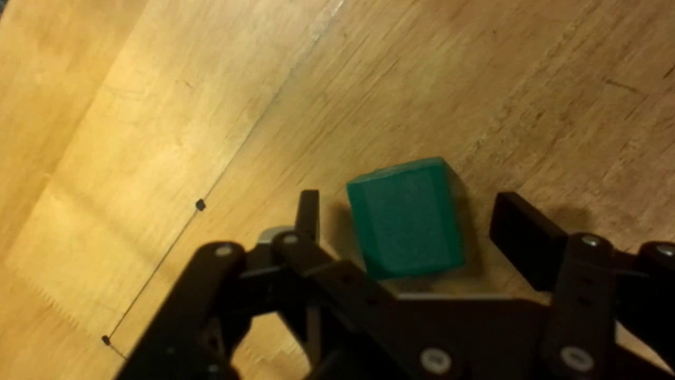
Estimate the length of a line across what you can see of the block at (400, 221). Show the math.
Actual size ≈ 4.3 cm
Edges: (354, 231), (456, 211)
Size in the image = √((456 − 354)² + (231 − 211)²) = 104 px
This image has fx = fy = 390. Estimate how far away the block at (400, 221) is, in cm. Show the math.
Distance = focal length × actual size ÷ size in the image = 390 × 4.3 ÷ 104 = 16.1 cm
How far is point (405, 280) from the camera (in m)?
0.188
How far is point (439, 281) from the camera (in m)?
0.184
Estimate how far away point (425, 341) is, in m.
0.072
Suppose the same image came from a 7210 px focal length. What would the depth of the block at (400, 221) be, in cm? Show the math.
Distance = focal length × actual size ÷ size in the image = 7210 × 4.3 ÷ 104 = 298.1 cm
